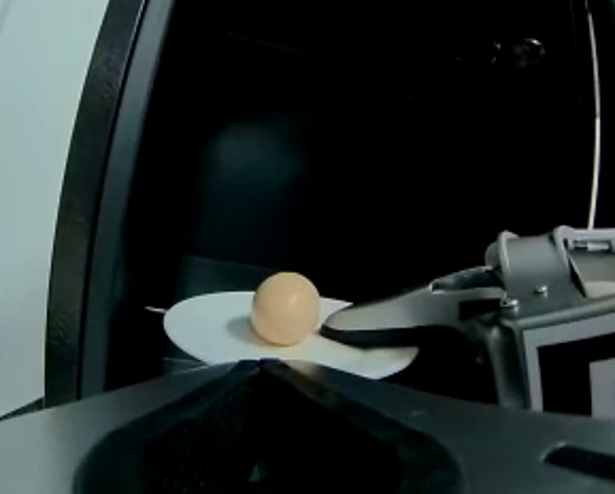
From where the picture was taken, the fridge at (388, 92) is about 17 in away.
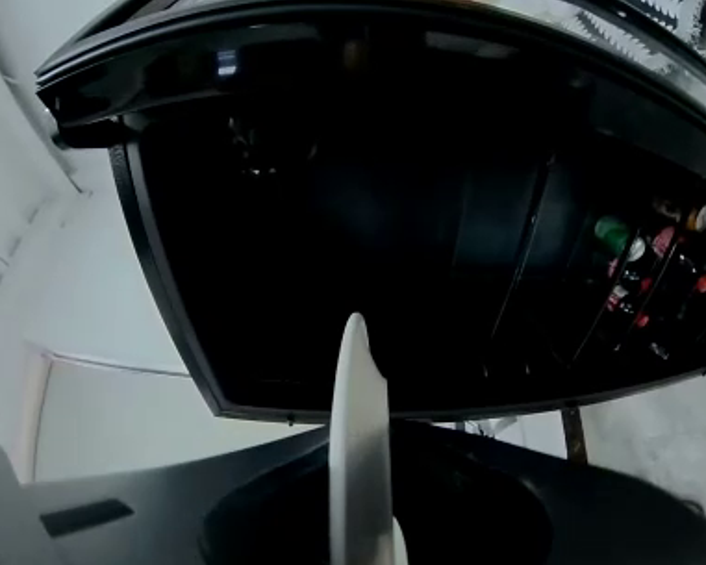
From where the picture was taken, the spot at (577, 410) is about 33 in away.
